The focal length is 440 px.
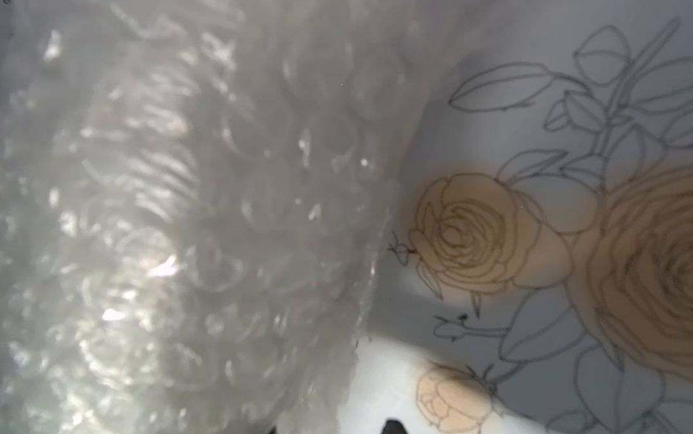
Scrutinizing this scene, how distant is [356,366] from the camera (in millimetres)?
121

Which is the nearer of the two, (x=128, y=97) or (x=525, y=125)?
(x=128, y=97)

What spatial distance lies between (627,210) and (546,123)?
0.070 feet

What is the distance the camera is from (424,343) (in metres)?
0.110

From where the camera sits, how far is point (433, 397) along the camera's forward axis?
0.368 ft

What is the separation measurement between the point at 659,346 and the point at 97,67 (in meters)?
0.107

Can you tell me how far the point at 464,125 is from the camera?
96mm

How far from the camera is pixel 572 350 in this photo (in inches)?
3.75

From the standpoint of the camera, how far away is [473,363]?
106 mm

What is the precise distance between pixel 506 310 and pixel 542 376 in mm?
15

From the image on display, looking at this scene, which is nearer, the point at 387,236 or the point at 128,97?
the point at 128,97

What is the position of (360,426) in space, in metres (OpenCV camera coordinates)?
(0.003, 0.054, 0.124)

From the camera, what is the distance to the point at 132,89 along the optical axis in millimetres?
56

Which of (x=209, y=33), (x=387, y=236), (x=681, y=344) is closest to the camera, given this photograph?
(x=209, y=33)

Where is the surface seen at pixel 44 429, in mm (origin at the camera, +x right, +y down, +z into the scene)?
(-53, 34, 74)

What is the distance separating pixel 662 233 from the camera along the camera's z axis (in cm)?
8.4

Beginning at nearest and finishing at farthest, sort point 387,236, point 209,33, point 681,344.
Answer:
point 209,33, point 681,344, point 387,236

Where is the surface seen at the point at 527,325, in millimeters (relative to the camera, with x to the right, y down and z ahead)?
(39, 22, 98)

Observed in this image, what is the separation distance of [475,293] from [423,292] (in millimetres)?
12

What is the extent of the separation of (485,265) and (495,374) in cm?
2.4

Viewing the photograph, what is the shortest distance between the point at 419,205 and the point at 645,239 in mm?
44

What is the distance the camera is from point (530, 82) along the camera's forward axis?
89 millimetres
